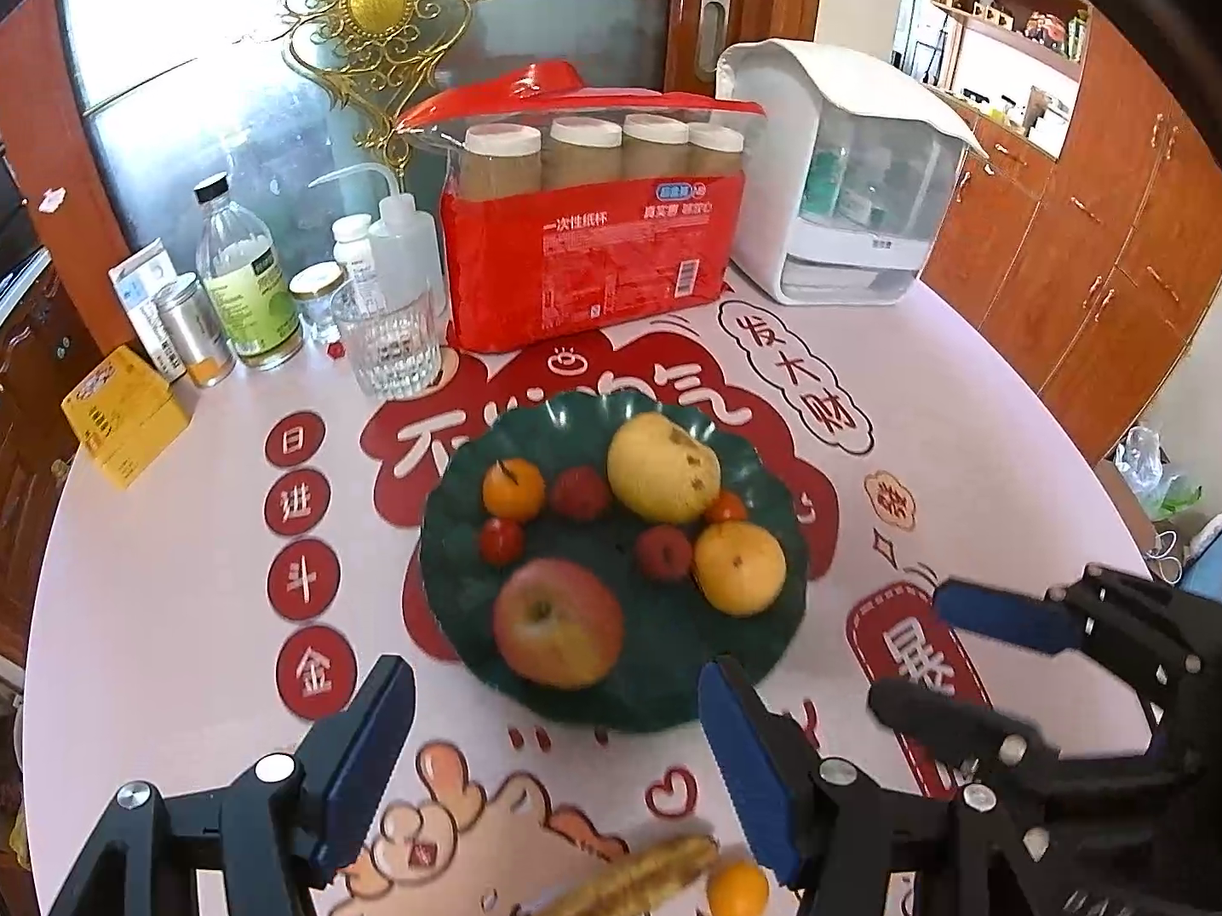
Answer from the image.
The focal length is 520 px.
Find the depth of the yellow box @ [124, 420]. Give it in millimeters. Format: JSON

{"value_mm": 349}

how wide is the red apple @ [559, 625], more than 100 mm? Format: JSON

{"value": false}

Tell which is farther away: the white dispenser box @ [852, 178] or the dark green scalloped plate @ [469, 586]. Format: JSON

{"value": "white dispenser box"}

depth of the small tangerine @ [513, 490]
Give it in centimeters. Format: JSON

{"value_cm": 31.8}

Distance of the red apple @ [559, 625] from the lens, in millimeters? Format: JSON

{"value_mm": 242}

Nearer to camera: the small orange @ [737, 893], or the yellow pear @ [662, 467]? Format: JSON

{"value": "small orange"}

